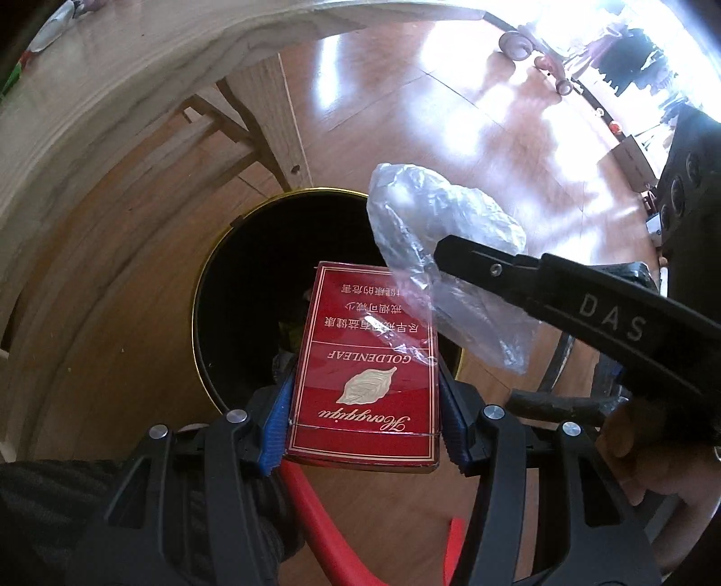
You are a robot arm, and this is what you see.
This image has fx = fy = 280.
Tell me if the point at (337,482) is nearer to the camera than 0.26 m. (yes/no) No.
As seen in the photo, which lies farther from the camera: the point at (448,358) or the point at (361,475)? Tell me briefly. Probably the point at (361,475).
How much distance separates the camera from the point at (443,464)? Tell me briefly. 0.499 m from the camera.
How far is the point at (253,219) from me, looking through this camera? Tell me briefly. Somewhere near 0.233 m.
For this image, determine the depth of the point at (343,212). Answer in a sentence. It's about 0.292 m away.
need distance the point at (253,219) to the point at (401,264)
Tell me briefly. Somewhere around 0.163 m.
What's the distance from my viewpoint to the point at (401,264)? Answer in a sentence. I'd estimate 0.132 m.
